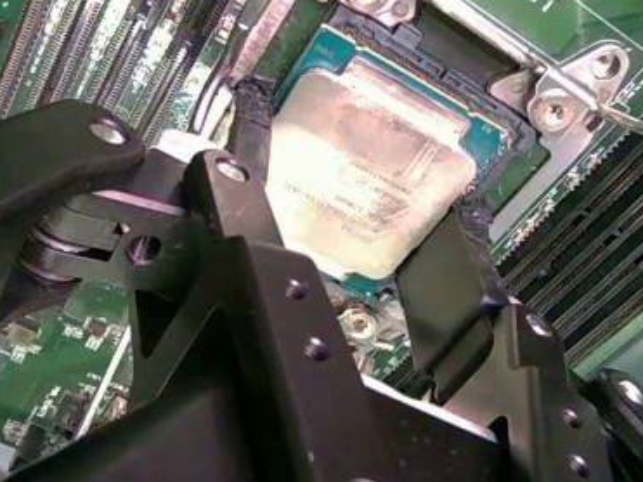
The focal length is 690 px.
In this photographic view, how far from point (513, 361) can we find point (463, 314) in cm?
2.2

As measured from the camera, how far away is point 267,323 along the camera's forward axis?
7.7 cm

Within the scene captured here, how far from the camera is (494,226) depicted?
6.41 inches

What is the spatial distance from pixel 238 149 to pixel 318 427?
0.215 feet

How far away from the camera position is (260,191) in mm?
109

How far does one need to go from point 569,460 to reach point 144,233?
0.065 m

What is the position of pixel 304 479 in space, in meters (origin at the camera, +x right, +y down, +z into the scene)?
(-0.002, 0.022, 0.063)

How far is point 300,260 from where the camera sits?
90 millimetres

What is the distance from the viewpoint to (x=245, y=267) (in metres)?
0.084

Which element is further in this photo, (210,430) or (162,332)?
(162,332)

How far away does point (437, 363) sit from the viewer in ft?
0.434

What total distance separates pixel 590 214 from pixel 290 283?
0.325ft

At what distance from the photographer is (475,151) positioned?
147mm

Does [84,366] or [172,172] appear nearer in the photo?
[172,172]

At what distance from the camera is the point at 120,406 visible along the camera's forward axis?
0.660ft

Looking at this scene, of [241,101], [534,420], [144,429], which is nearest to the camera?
[144,429]

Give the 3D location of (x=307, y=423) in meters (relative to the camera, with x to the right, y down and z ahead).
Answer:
(-0.001, 0.018, 0.067)

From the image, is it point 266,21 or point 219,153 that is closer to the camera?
point 219,153

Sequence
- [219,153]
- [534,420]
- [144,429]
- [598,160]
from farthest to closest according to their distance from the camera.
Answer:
[598,160]
[219,153]
[534,420]
[144,429]

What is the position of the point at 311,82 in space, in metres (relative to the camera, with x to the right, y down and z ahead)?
(-0.002, -0.031, 0.133)

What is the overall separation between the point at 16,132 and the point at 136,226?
0.021 m

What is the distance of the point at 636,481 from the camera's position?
0.340 ft
